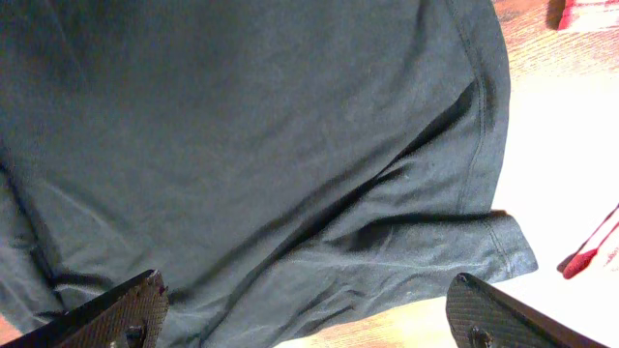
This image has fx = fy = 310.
What's the 3D distance point (572,38) to point (252,250)? I need it in cm. Leave out the unit.
32.2
Distance from camera to point (93,201): does it exceed 20 cm?
Yes.
What's the z-distance of point (132,90) from the camera? I need it in cm. Leave out the unit.
31.4
Tell me the distance from the viewpoint to point (292,35). I need it in cm. Leave out the unit.
26.2
Length of the straight line joining point (93,201) and point (254,139)? I need it in cm. Leave out the unit.
22.5
Roughly how far is point (132,90) from point (486,166) in the actual scene? I need it in cm. Leave out the unit.
33.6
